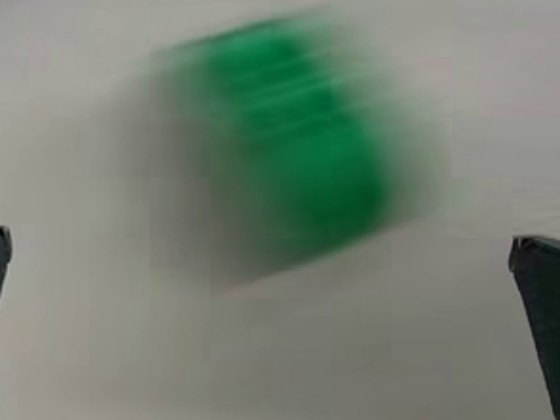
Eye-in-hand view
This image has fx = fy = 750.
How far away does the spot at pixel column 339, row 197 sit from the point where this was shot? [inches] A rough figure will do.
Roughly 6 inches.
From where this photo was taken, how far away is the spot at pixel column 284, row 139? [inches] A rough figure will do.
That's 7 inches.
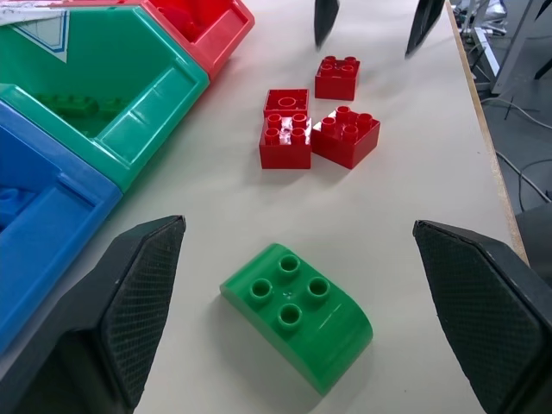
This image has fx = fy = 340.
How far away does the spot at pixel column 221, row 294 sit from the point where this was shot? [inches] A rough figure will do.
Roughly 6 inches.
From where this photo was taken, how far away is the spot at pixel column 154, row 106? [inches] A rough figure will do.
That's 8 inches.
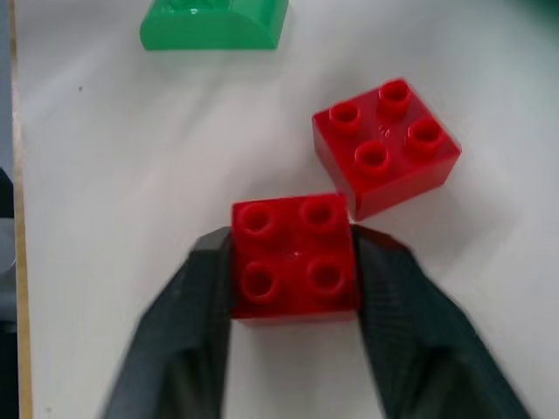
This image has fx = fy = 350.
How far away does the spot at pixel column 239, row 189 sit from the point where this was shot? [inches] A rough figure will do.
Roughly 5 inches.
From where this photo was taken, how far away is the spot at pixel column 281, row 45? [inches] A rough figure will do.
That's 6 inches.
